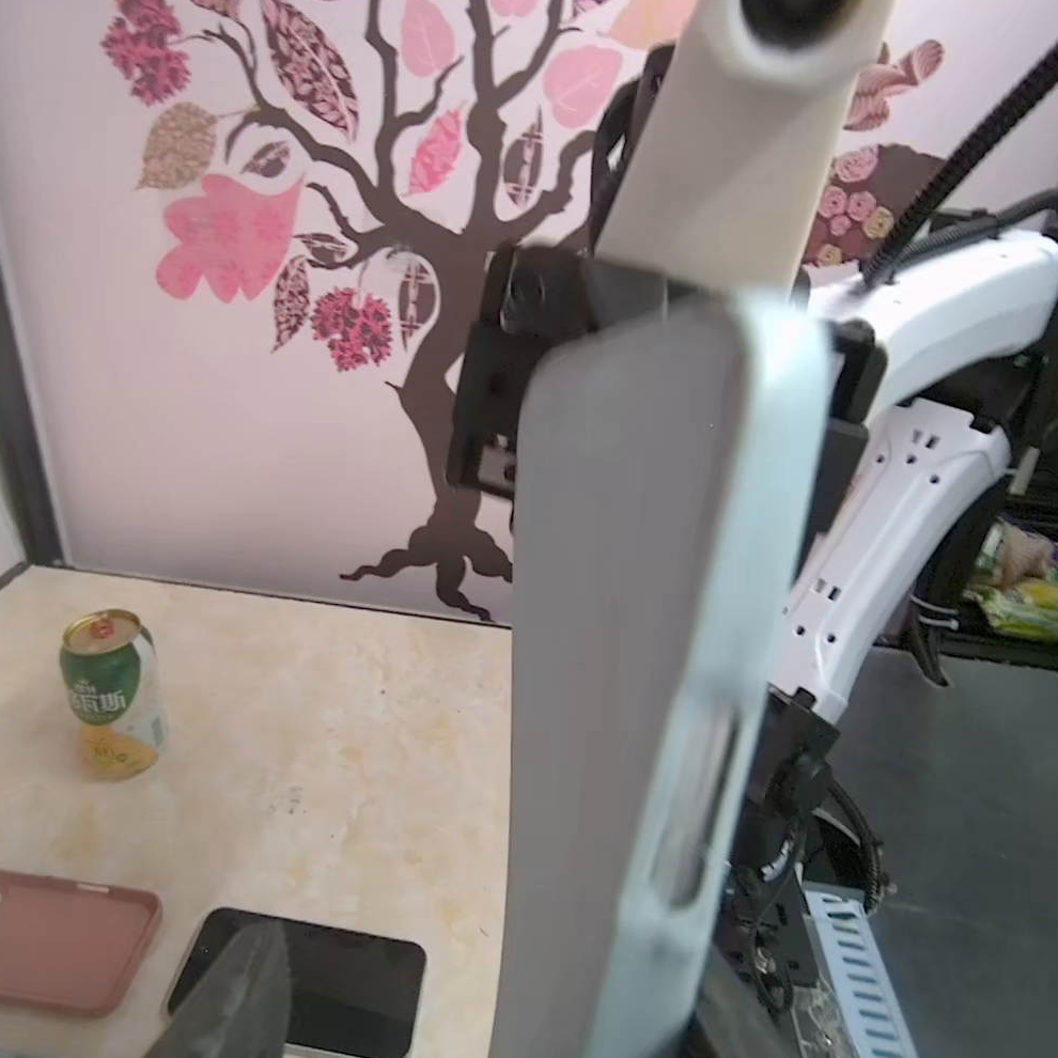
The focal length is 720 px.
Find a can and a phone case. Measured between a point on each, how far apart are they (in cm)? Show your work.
Can: pixel (110, 650), depth ≈ 52.9 cm
Phone case: pixel (17, 939), depth ≈ 45.4 cm
Offset across the image ≈ 16.5 cm
Depth offset = 52.9 − 45.4 = 7.5 cm
Straight-line distance = √(offset across the image² + depth offset²) = √(16.5² + 7.5²) = 18.1 cm
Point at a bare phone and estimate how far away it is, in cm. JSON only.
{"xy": [353, 970], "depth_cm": 44.7}
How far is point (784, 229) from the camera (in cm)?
17.0
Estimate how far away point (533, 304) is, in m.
0.175
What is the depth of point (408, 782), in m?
0.592
